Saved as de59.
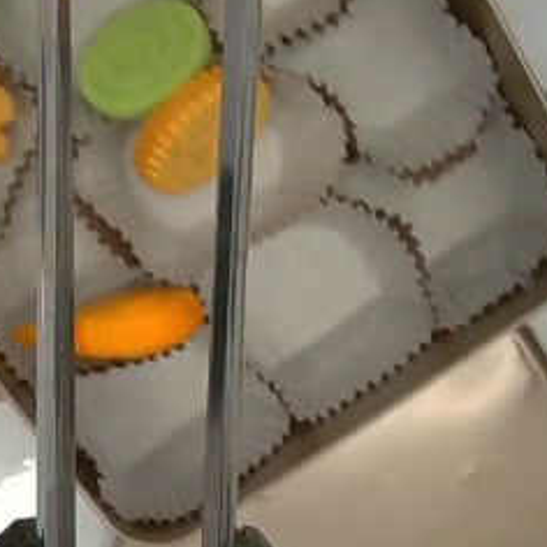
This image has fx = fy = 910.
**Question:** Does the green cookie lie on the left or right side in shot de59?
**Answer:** Left

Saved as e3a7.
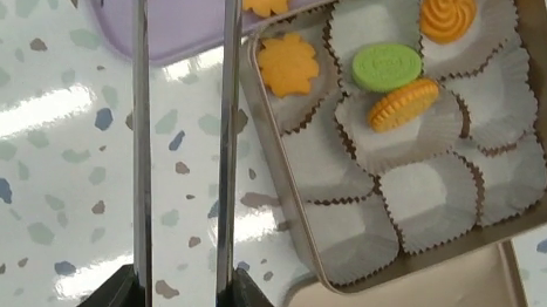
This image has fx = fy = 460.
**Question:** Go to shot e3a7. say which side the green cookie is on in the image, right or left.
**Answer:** Right

